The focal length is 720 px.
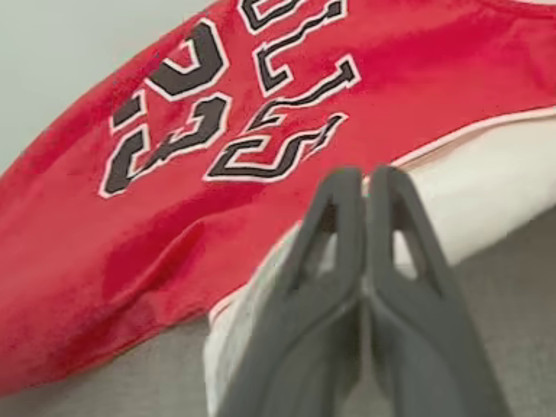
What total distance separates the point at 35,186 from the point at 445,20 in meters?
0.247

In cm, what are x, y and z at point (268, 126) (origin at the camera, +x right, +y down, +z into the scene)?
(-0.4, -3.6, 31.5)

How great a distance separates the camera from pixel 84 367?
32.3 centimetres

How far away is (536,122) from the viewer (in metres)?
0.188

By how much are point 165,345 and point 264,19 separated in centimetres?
15.8

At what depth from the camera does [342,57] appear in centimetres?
30.0

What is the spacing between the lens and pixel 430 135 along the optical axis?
0.242 metres

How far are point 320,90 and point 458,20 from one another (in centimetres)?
7.2

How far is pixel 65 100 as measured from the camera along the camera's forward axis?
764 mm

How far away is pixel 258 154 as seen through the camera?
0.307 m

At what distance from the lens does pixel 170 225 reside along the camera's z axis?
30.1cm

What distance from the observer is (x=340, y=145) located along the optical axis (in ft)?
0.894

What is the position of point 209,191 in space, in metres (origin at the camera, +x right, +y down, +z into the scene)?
(-0.027, -0.007, 0.300)

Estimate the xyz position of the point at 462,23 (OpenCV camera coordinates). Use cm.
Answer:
(6.8, -6.9, 25.3)

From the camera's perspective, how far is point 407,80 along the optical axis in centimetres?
27.2

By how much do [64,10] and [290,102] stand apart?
1.451 feet

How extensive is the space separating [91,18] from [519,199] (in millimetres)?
584

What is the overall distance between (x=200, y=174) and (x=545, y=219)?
0.532 ft
